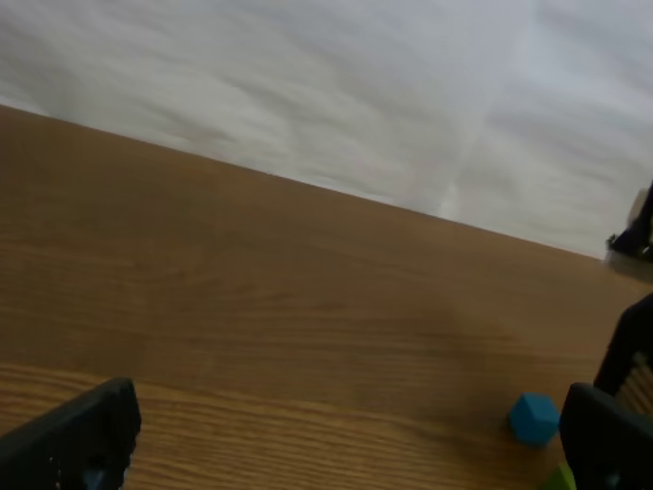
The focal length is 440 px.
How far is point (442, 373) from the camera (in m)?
0.381
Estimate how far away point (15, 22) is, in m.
0.500
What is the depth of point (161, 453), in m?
0.249
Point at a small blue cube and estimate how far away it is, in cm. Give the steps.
Position in the image: (533, 415)
Edges: (521, 440), (549, 398)
Size in the image = sqrt((549 - 521)^2 + (440 - 398)^2) = 50 px
Real size: about 4.0 cm
Depth = focal length * real size / size in the image = 440 * 4.0 / 50 = 35.2 cm
